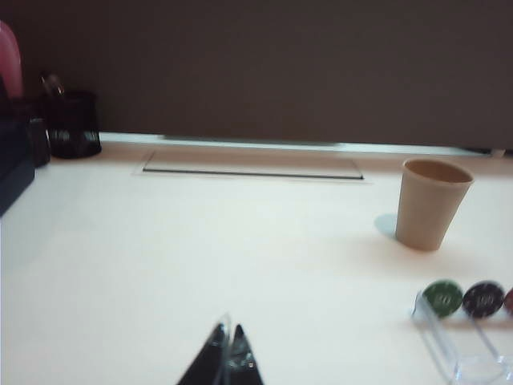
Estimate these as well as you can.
If this photo were rotated 180 degrees, which side would the tan paper cup be on, right or left?
Answer:
Left.
Set down on a tray, which would leave more free space on it, the tan paper cup or the green chip near <444, 294>?
Answer:
The green chip.
If both sat the same distance from one lamp, which of the tan paper cup or the green chip near <444, 294> would cast the larger shadow?
Answer:
The tan paper cup.
Pulling a blind down over this picture from the top, which disappears first: the black chip near <483, 298> or the tan paper cup?
Answer:
The tan paper cup.
A puck slides from the tan paper cup horizontally toward the left border of the image. Will it go over the image's central vertical line?
Answer:
Yes.
